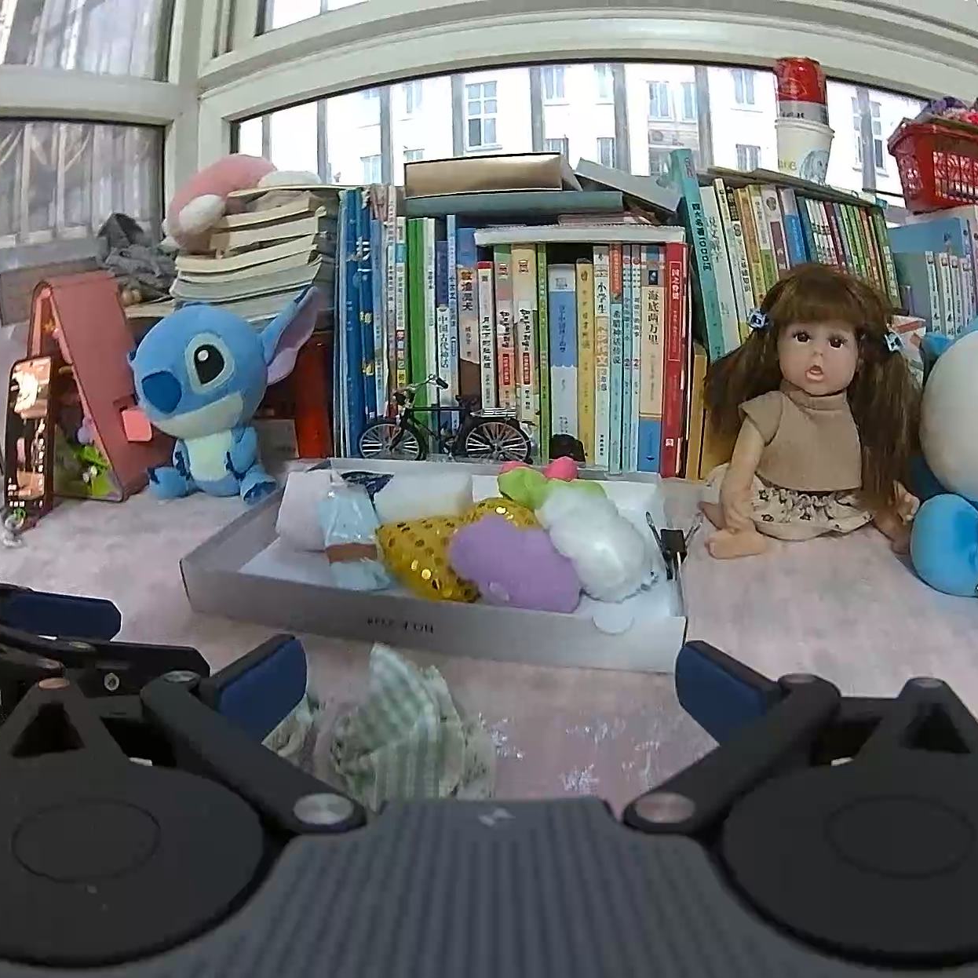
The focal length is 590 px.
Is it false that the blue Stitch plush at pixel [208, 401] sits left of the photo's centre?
No
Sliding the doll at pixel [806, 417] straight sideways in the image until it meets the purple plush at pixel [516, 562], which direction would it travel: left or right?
Left
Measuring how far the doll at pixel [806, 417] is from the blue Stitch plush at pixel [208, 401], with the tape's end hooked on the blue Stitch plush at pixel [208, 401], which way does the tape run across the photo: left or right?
Right
